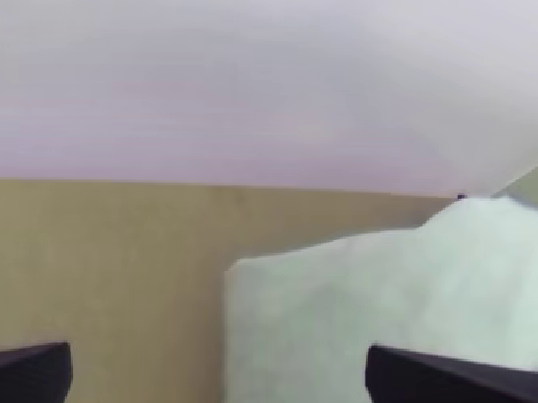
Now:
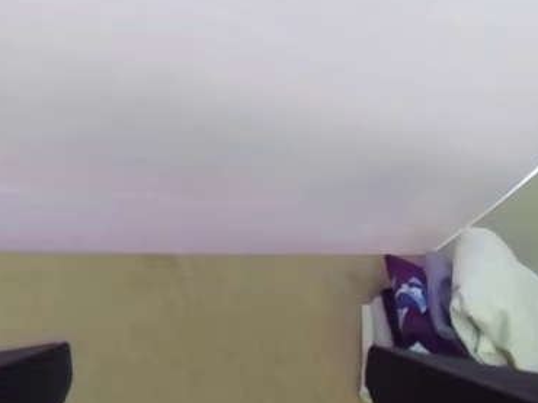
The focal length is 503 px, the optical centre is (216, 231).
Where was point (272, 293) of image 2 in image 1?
[334, 235]
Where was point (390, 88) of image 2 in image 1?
[463, 22]
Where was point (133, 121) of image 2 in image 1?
[189, 42]
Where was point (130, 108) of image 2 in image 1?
[186, 27]
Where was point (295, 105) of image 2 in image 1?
[365, 33]
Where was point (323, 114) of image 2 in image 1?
[393, 44]
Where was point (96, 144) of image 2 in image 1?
[147, 67]
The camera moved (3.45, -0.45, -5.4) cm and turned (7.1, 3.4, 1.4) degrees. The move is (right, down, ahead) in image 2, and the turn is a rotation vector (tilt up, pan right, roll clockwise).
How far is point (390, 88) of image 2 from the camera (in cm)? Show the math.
Match in image 1: (463, 22)
Lens distortion: too large to triangulate
Estimated depth: about 63.5 cm
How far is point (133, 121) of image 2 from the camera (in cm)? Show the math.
Match in image 1: (189, 42)
Lens distortion: too large to triangulate
Estimated depth: about 56.0 cm
